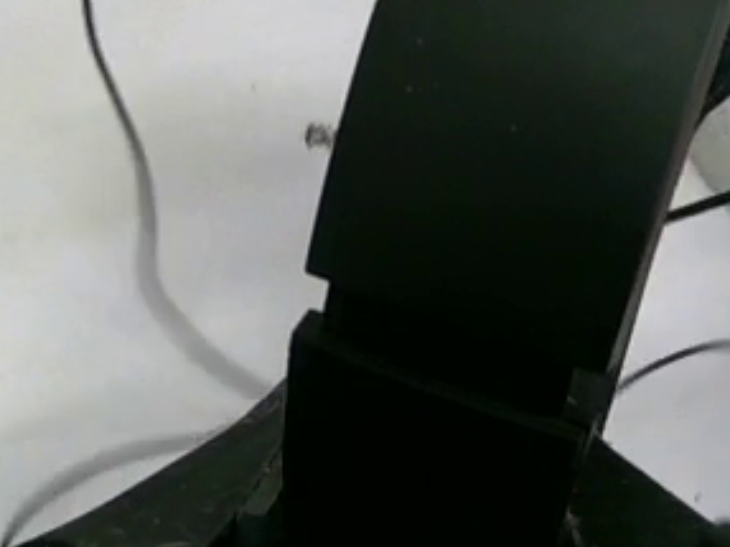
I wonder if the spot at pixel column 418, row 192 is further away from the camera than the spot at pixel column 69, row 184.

no

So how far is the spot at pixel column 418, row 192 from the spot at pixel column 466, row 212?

0.004 m

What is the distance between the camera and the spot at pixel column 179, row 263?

0.416 m

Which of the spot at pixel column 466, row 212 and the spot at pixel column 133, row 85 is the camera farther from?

the spot at pixel column 133, row 85

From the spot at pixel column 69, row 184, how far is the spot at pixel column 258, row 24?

0.117 m

